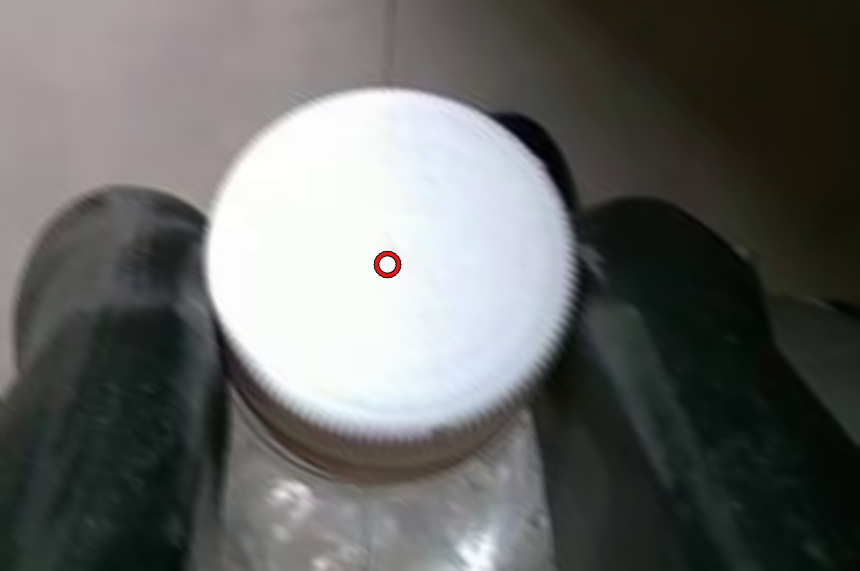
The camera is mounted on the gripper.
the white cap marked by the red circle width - 26 millimetres
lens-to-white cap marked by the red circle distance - 84 millimetres
